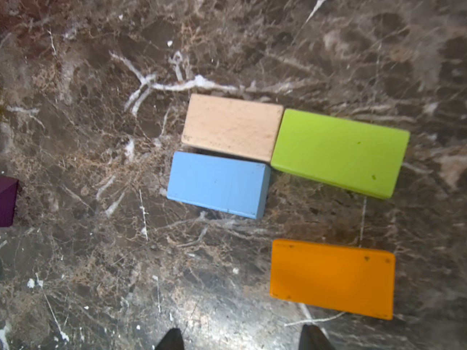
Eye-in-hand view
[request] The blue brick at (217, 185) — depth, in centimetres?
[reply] Roughly 14.1 centimetres from the viewpoint.
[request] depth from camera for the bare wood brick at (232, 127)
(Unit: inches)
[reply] Depth: 5.5 inches.
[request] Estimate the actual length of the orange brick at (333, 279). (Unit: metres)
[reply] Approximately 0.057 metres.
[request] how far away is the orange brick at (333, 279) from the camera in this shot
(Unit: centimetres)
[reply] About 12.0 centimetres from the camera.
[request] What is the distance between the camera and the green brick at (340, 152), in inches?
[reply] Close to 4.7 inches.
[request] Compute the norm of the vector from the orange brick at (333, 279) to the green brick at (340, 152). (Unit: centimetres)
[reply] Approximately 5.8 centimetres.
